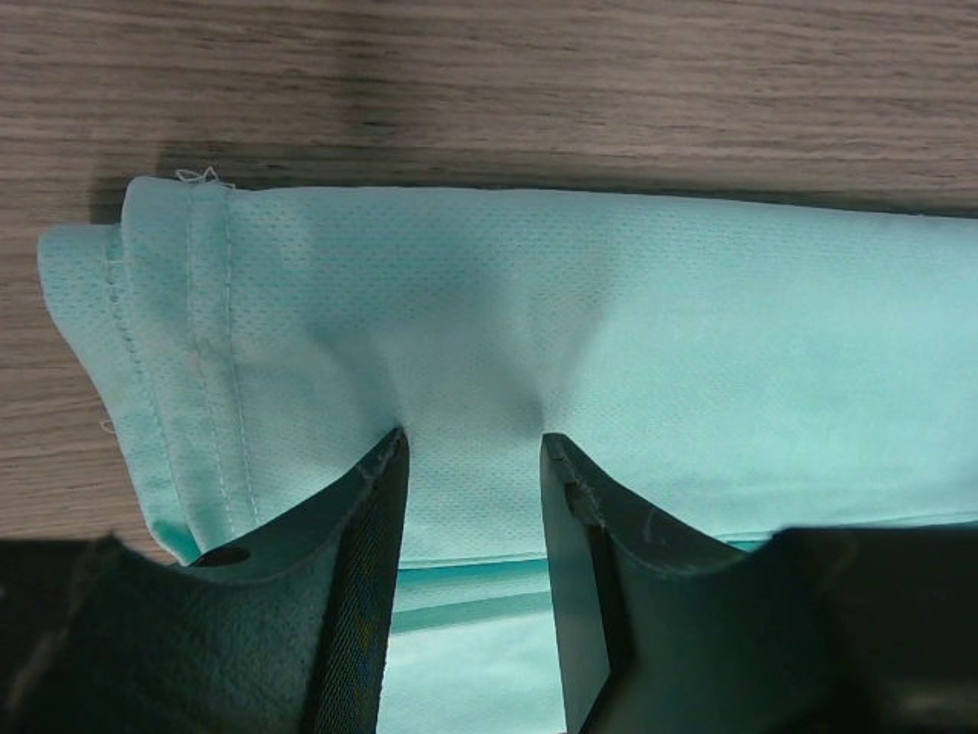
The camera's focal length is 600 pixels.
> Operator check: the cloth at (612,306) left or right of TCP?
right
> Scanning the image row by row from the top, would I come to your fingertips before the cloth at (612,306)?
no
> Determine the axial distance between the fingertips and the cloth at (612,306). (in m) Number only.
0.016
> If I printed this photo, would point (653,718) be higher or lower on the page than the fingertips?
lower
